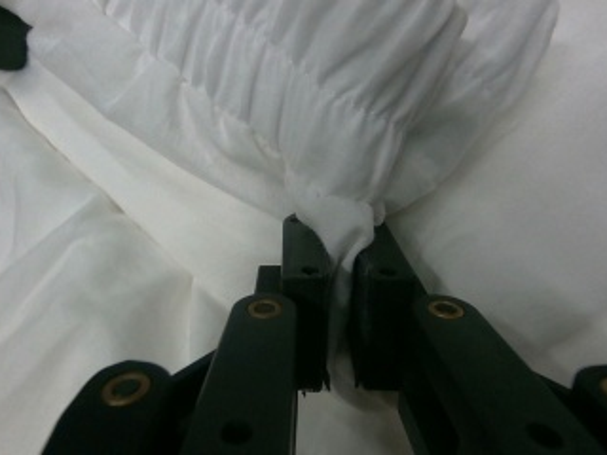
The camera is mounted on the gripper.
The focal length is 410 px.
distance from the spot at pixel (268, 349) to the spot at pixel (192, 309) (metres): 0.061
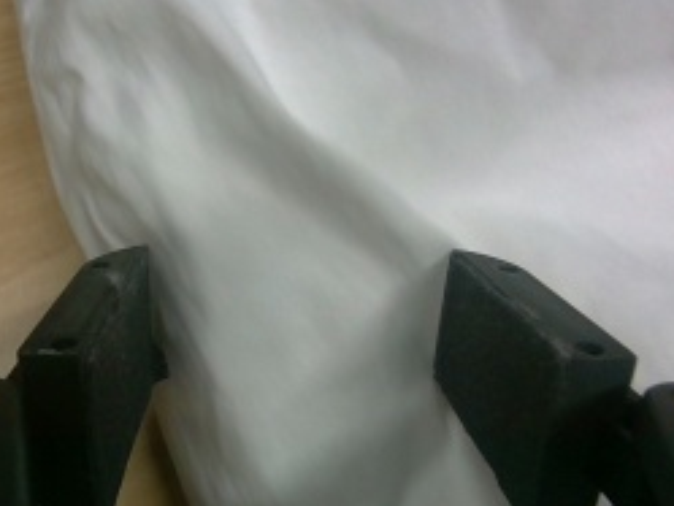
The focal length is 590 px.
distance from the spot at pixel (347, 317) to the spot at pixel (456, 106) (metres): 0.073
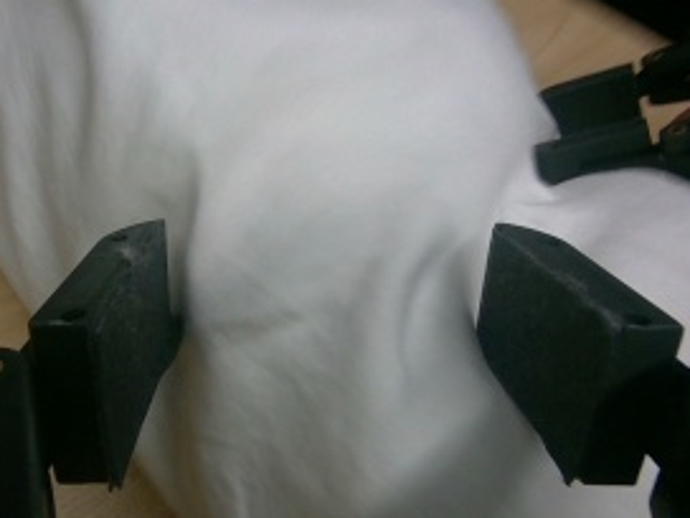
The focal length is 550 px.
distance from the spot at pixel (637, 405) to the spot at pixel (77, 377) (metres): 0.070
